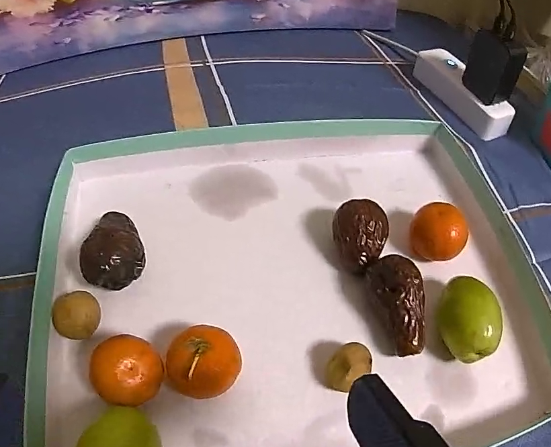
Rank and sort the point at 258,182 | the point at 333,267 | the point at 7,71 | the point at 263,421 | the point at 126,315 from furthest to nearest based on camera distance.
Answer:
the point at 7,71, the point at 258,182, the point at 333,267, the point at 126,315, the point at 263,421

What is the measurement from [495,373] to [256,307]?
156mm

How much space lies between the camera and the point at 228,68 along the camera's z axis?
388 mm

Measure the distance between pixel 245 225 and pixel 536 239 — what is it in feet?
0.784

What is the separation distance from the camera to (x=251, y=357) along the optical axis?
0.211m

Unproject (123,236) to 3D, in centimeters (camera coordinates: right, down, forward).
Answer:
(-8.3, 0.7, 21.8)

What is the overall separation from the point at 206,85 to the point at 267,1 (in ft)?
0.528

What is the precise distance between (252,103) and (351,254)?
175mm

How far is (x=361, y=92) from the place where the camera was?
1.261 feet

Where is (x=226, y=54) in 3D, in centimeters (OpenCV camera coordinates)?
(-4.5, -18.0, 41.0)

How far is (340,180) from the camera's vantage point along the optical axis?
11.88 inches

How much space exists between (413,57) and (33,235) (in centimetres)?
44.9

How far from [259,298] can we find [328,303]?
0.135 ft

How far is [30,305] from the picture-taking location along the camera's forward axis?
0.217 m

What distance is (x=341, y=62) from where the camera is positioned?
42.3cm

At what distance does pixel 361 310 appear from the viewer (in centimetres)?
23.6

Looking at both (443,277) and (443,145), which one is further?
(443,145)

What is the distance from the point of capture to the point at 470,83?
1.195ft

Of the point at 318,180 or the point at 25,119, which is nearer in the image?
the point at 318,180

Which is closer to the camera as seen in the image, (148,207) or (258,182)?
(148,207)

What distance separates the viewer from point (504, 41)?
31.2 centimetres

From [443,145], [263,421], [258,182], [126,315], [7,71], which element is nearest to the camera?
[263,421]

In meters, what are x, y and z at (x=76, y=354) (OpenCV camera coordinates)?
(-0.107, 0.072, 0.199)
